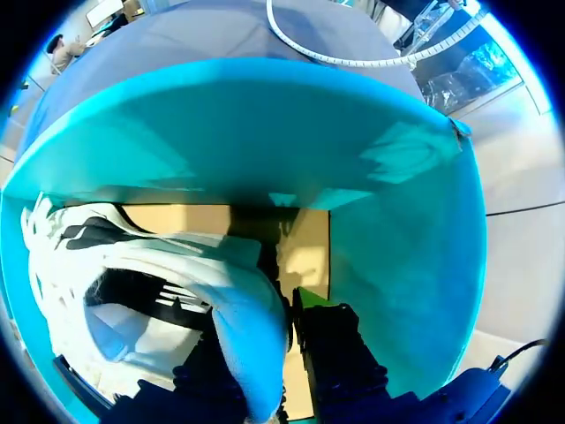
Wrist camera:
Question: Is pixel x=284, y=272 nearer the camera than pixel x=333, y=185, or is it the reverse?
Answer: pixel x=333, y=185

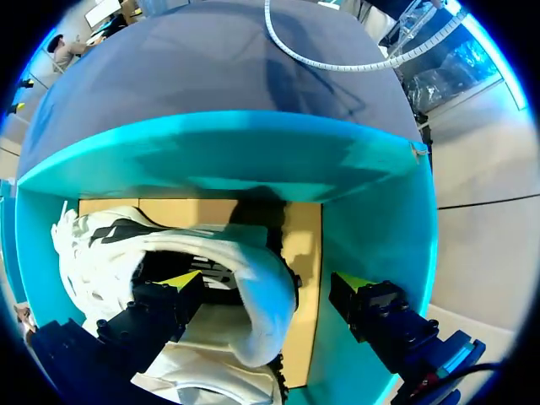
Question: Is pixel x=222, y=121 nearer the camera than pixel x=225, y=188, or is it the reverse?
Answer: pixel x=222, y=121

